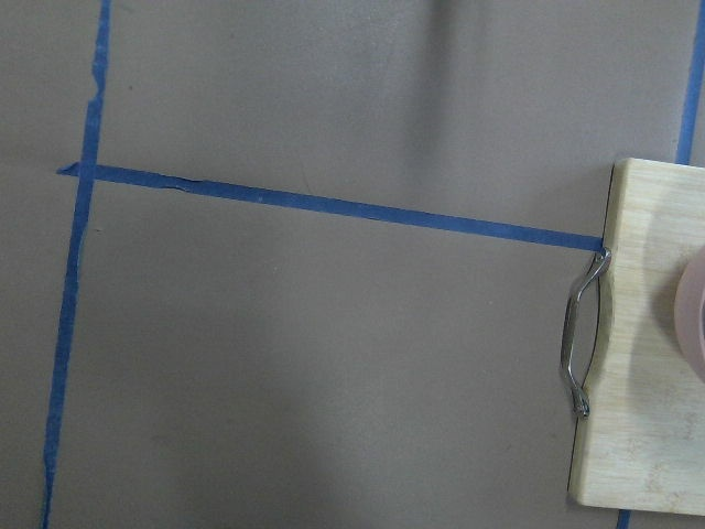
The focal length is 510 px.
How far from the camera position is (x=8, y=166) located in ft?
1.082

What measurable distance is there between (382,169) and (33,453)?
30.1 centimetres

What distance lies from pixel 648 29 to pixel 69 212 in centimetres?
41.2

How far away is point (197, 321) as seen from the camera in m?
0.341

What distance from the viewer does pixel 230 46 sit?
336 millimetres

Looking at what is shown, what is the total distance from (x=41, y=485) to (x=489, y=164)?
0.372 meters

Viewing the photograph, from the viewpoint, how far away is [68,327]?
336mm

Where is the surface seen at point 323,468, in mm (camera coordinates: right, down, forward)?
(-21, 142, 350)

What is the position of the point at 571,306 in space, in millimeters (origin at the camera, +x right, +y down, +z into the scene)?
(152, 31, 356)

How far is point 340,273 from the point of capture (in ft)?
1.134

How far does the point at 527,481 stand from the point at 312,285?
20.5 centimetres

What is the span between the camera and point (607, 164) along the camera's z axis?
35.4 centimetres

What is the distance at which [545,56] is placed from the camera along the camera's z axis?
349mm

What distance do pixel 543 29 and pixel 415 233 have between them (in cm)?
16.5

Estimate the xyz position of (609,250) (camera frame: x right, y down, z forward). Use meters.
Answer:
(0.174, -0.008, 0.346)

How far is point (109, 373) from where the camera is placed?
33.9 centimetres

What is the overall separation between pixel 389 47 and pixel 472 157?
92 millimetres

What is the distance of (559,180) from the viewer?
352 millimetres
